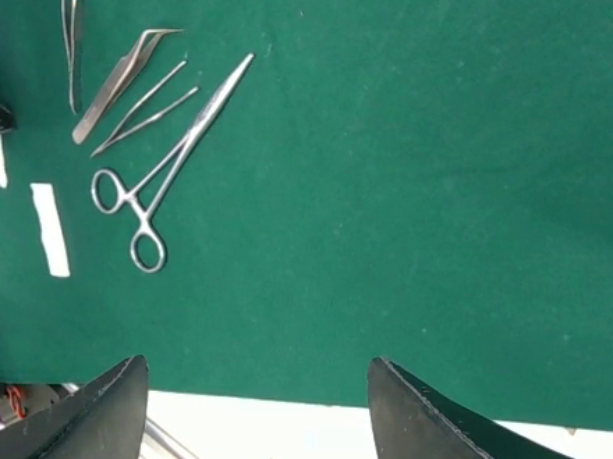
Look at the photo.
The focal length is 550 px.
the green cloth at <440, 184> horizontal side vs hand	right
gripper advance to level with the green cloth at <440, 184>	10.5cm
